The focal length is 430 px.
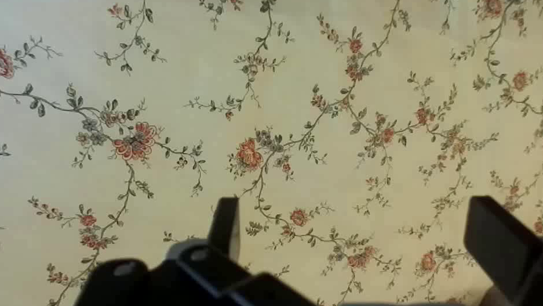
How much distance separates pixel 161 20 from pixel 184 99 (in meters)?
0.075

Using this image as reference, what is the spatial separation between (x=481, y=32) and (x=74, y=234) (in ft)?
1.650

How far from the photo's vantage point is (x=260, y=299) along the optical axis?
89mm

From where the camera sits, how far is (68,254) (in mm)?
432

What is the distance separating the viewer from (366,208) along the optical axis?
547 millimetres

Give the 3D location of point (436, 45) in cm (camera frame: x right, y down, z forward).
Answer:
(19.0, -12.3, 48.9)

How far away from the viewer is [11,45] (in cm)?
35.1

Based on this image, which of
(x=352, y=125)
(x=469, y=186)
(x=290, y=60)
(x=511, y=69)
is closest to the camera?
(x=290, y=60)

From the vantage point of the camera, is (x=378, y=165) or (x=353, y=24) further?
(x=378, y=165)

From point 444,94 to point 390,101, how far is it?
0.242 feet

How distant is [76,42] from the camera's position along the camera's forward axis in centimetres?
36.8

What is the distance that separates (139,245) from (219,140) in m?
0.144

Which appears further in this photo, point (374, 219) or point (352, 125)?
point (374, 219)

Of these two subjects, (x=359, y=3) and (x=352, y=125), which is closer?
(x=359, y=3)

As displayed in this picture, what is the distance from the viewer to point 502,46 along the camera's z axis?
51.6 cm

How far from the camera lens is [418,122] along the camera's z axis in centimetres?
52.3

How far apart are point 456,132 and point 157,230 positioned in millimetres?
387

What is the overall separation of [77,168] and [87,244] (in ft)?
0.281

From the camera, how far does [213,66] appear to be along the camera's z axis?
0.417m

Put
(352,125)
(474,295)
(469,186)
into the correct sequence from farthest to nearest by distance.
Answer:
(474,295), (469,186), (352,125)

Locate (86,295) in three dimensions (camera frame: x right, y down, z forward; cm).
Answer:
(-4.3, 3.3, 9.8)

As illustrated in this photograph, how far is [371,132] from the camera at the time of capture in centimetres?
50.8

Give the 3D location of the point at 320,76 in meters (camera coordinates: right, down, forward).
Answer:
(0.053, -0.083, 0.461)
